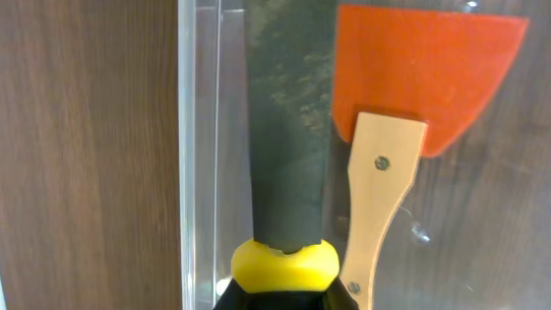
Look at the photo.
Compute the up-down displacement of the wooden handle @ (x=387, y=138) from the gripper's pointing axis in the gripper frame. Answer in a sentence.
Aligning the fingers with the wooden handle @ (x=387, y=138), as seen in the wrist camera, takes a vertical move of 1.1 cm up.
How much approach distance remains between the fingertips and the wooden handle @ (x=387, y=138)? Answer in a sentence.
Ignoring sideways offset, the wooden handle @ (x=387, y=138) is ahead of the fingertips along the approach axis by 9.6 cm.
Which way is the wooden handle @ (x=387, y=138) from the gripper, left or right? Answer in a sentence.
The side of the gripper that the wooden handle @ (x=387, y=138) is on is the right.
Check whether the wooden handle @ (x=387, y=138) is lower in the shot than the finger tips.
No.
